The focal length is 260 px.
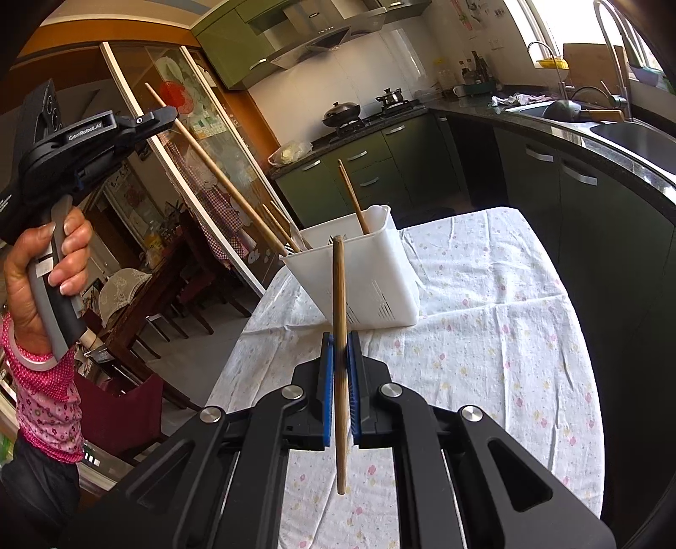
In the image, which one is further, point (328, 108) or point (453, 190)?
point (328, 108)

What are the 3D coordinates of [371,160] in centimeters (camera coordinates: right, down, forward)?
(24.8, -83.4, 169.5)

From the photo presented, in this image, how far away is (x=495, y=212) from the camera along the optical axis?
1.414 ft

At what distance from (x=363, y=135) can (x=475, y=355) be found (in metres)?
1.70

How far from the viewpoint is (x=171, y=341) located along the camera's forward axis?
2386 mm

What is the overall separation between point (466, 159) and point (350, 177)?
2.781 ft

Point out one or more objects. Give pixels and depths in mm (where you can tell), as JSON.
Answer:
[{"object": "floral cloth", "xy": [486, 338], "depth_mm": 270}, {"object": "glass sliding door", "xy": [203, 178]}]

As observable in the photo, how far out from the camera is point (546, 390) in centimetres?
18.3

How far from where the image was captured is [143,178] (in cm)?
237.9

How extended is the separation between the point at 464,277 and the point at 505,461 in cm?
35.1

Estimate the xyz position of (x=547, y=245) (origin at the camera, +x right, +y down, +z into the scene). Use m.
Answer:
(0.736, -0.117, 0.681)

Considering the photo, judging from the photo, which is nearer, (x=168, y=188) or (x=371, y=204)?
(x=371, y=204)

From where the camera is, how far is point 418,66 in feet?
5.19

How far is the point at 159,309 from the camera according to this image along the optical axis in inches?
82.33

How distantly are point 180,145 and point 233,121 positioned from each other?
0.74 m

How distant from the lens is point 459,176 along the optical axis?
158.9 centimetres

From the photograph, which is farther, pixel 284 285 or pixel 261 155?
pixel 261 155

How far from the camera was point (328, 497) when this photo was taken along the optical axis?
20.8 cm
